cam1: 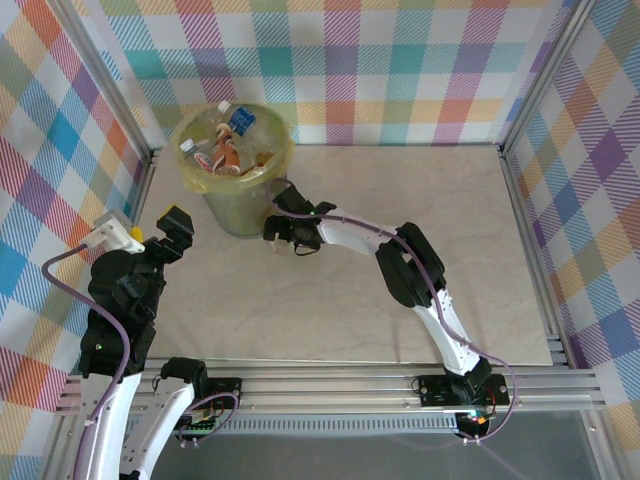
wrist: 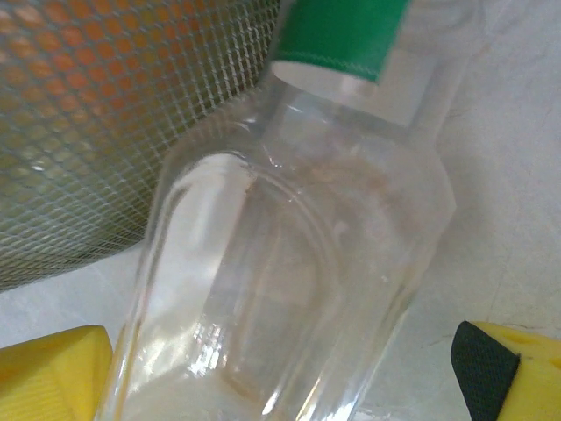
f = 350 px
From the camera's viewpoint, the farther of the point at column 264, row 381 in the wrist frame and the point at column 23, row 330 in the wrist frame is the point at column 23, row 330 in the wrist frame.
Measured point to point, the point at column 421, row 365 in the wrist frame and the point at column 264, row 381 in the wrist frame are 5.4 cm apart.
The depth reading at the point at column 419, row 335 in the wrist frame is 10.4 cm.
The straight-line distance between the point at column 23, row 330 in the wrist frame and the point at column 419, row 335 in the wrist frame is 20.0 cm.
